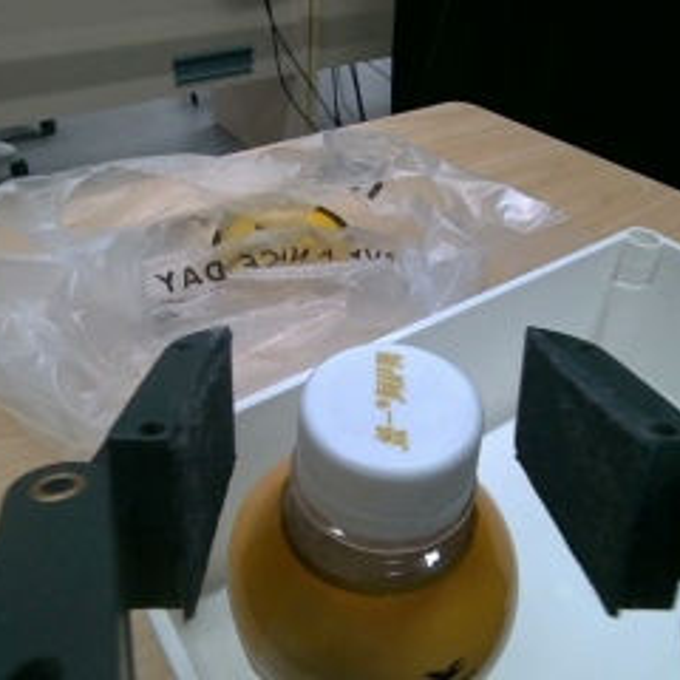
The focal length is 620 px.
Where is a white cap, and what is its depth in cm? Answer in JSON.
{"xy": [389, 443], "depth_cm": 8.0}
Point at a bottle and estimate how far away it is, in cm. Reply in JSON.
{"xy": [372, 553], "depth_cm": 8.3}
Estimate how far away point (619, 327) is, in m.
0.333
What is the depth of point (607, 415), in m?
0.077
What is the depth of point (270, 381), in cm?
23.0
